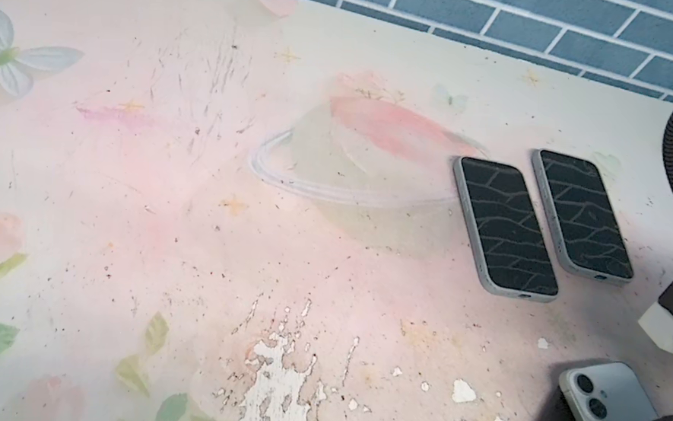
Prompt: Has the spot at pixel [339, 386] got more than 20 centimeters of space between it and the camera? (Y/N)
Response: Y

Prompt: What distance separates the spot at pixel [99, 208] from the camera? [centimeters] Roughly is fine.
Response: about 39 centimeters

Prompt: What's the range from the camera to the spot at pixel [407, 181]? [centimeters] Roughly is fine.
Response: about 54 centimeters

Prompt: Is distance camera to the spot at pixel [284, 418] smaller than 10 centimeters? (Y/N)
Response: N

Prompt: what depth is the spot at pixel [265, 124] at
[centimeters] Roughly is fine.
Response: about 51 centimeters

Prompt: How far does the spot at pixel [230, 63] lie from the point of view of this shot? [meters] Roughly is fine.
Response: about 0.55 meters

